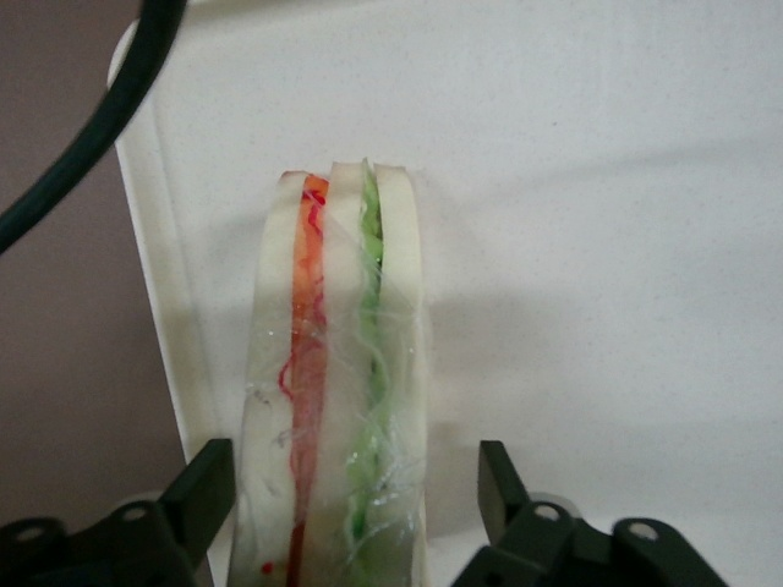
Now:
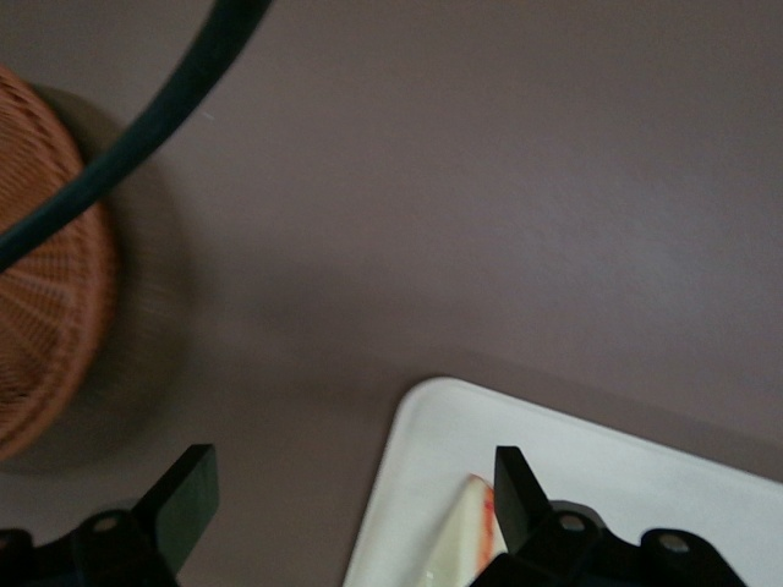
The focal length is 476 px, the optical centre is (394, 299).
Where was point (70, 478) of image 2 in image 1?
out of view
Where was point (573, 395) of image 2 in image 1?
out of view
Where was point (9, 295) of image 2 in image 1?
out of view
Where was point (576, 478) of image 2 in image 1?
[460, 92]
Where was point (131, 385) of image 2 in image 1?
out of view
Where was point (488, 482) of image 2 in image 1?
[322, 180]
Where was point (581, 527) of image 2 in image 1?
on the gripper
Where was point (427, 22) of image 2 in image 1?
out of view
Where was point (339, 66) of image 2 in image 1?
out of view
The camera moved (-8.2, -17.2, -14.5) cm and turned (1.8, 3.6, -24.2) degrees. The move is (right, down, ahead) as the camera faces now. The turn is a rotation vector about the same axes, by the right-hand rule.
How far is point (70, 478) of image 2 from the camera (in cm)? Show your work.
In image 1: out of view, so can't triangulate
Estimated depth ≈ 36.6 cm
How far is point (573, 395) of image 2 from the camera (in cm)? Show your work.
In image 1: out of view, so can't triangulate
Estimated depth ≈ 31.0 cm
